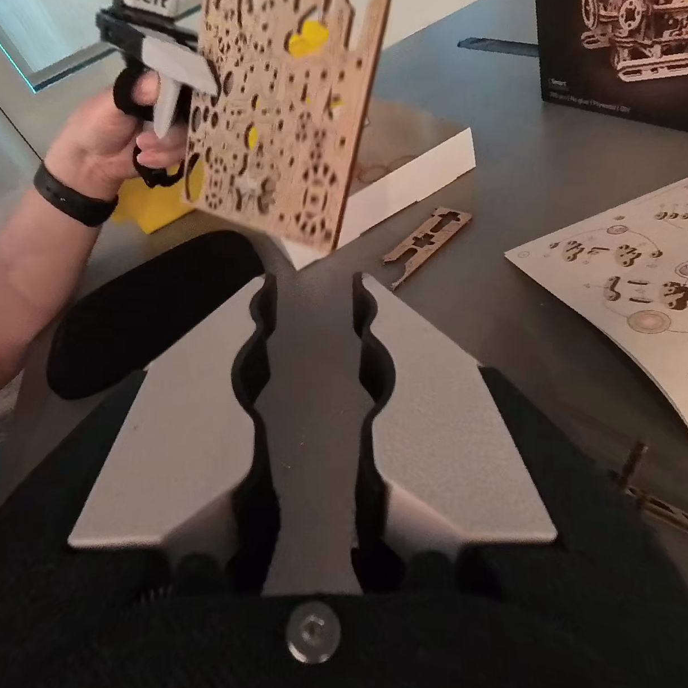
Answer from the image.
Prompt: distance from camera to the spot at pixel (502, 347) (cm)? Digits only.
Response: 23.8

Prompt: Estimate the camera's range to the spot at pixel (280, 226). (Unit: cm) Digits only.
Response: 20.7

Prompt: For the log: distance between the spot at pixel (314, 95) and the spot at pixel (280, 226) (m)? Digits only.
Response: 0.057

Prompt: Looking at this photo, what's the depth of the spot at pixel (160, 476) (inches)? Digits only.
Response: 2.8

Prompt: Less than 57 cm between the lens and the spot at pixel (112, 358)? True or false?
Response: true

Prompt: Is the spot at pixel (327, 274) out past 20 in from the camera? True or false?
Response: false

